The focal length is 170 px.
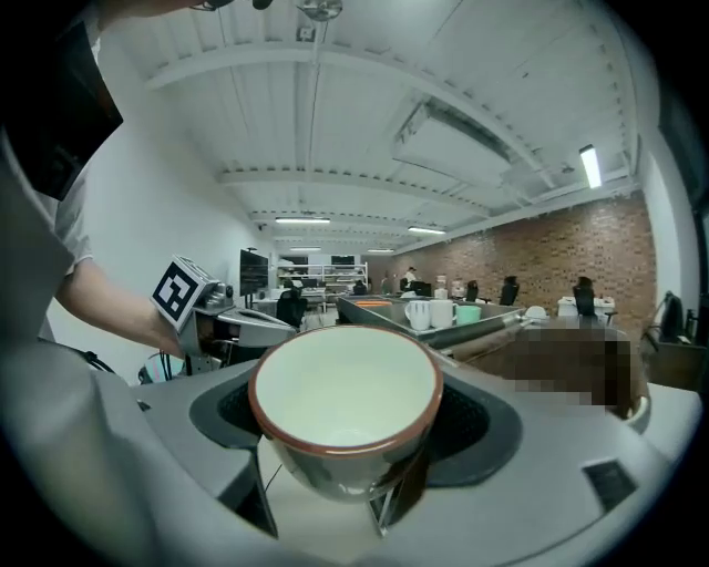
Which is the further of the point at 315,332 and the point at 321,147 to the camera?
the point at 321,147

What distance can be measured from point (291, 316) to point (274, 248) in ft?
11.159

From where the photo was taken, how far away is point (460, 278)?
14.142 ft

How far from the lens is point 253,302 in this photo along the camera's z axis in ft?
10.825

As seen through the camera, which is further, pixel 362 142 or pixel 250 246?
pixel 250 246

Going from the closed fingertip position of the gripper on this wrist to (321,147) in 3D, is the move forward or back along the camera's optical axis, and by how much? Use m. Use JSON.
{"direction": "forward", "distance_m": 1.738}

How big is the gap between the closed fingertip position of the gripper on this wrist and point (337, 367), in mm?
24

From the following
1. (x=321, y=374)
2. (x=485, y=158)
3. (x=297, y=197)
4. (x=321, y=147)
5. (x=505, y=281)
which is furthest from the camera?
(x=297, y=197)

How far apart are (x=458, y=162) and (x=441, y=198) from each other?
1.484 m

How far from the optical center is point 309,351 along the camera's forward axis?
9.1 centimetres

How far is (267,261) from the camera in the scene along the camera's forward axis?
345.7cm

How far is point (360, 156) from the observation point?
2.041 metres

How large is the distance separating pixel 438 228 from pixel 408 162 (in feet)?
10.956

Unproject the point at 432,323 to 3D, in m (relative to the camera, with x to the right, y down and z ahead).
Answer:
(0.286, 0.145, 0.545)

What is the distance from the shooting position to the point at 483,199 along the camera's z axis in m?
2.856

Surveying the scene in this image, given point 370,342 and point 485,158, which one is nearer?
point 370,342

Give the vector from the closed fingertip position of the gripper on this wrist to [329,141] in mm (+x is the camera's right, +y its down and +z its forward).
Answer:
(-261, -1829, 1624)

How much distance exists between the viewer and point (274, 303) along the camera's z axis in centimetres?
352.6

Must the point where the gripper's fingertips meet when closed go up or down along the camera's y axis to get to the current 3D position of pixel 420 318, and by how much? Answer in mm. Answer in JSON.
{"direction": "down", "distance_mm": 68}

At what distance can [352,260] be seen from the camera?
519.5 cm

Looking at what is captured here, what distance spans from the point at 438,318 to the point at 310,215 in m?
4.173

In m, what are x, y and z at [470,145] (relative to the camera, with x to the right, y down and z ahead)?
(1.251, -1.438, 1.241)

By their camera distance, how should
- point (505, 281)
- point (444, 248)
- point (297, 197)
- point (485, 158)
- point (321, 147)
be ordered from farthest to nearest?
point (444, 248) > point (297, 197) > point (505, 281) > point (321, 147) > point (485, 158)

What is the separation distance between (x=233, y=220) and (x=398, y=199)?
11.087 feet

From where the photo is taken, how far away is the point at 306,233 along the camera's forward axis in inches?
189.02

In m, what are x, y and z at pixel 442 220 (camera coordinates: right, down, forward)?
(2.603, -1.753, 4.268)

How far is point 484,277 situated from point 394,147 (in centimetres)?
370.0
